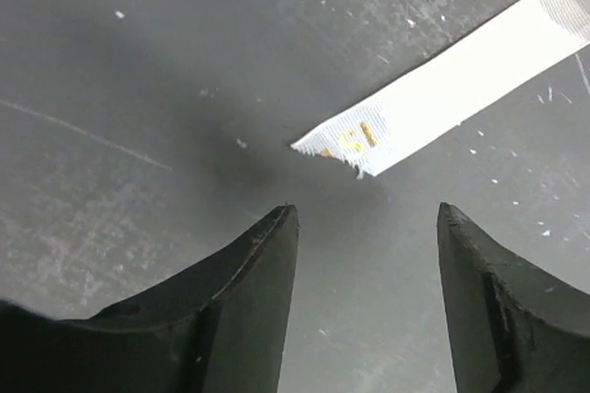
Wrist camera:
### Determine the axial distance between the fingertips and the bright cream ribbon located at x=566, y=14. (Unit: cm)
6.6 cm more.

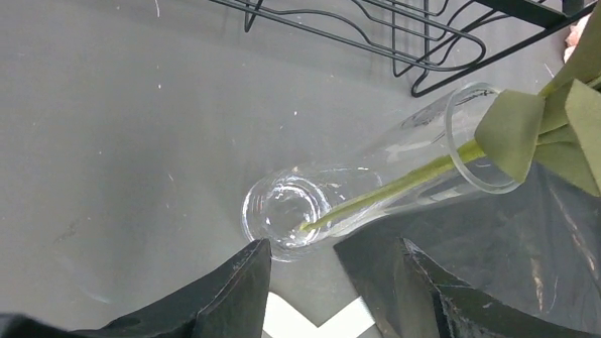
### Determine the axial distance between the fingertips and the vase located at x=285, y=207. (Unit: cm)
11.0 cm more.

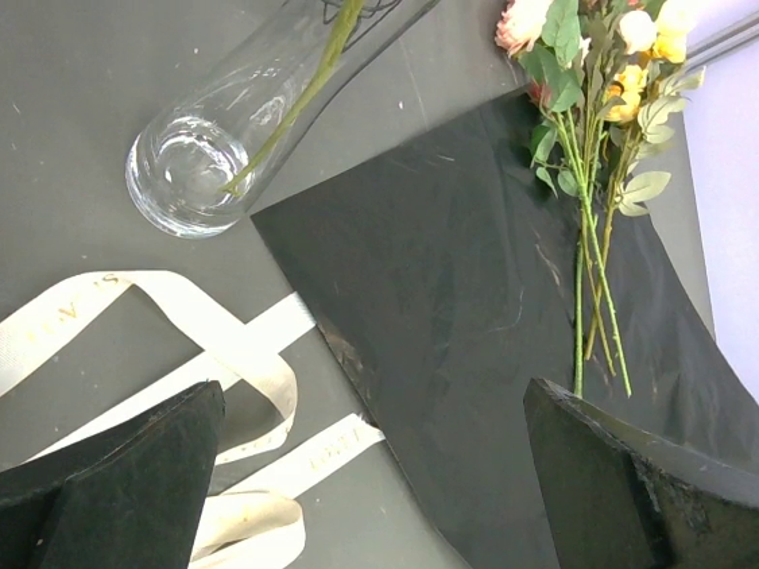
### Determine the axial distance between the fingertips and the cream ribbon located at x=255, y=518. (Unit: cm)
2.2 cm more.

